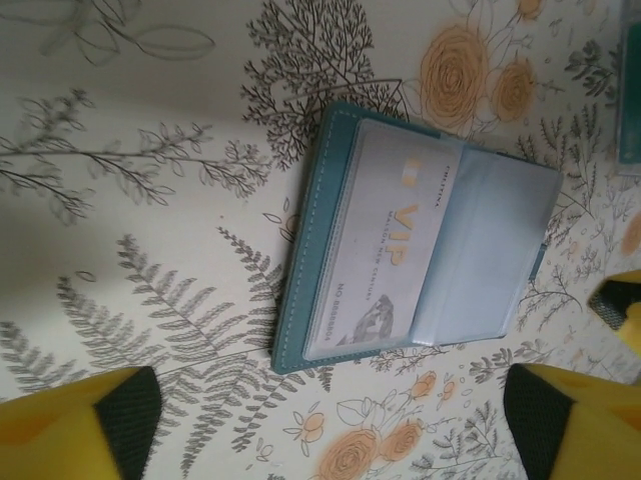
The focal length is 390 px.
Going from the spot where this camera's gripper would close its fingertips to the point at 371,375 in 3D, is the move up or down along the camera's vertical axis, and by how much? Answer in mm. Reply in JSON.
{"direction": "down", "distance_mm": 33}

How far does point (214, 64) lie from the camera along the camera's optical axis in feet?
0.37

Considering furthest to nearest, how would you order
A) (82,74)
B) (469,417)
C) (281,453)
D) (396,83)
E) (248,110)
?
(469,417), (281,453), (396,83), (248,110), (82,74)

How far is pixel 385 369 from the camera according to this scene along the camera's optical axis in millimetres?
198

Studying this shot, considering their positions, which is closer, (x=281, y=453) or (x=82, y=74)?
(x=82, y=74)

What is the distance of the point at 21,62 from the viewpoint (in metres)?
0.09

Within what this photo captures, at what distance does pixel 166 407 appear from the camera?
139 mm

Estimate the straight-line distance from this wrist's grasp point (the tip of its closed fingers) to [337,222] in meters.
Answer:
0.06

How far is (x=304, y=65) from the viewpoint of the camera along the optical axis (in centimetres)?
12.6

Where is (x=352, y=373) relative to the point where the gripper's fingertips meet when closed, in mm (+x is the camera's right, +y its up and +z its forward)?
(12, -29, 92)

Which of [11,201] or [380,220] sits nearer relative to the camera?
[11,201]

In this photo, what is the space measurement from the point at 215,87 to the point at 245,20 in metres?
0.02

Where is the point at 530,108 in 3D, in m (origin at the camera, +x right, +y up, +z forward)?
(0.104, 0.066, 0.194)

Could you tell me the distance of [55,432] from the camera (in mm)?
62

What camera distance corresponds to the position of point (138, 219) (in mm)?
114

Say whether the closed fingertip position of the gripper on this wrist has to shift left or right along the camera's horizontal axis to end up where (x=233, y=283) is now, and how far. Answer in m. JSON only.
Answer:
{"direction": "left", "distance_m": 0.033}

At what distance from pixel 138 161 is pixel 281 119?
0.05 meters

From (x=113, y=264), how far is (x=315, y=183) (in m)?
0.07

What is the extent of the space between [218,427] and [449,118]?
159 millimetres

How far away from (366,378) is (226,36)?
0.16 meters

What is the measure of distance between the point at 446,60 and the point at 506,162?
2.22 inches

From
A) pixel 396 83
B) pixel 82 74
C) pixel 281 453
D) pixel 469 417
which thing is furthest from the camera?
pixel 469 417

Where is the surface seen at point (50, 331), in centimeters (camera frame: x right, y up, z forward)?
(-7.9, -2.6, 11.1)

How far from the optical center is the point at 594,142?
237 millimetres

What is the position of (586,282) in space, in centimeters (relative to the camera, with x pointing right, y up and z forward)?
(20.1, -3.2, 29.6)

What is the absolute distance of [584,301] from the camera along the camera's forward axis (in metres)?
0.31
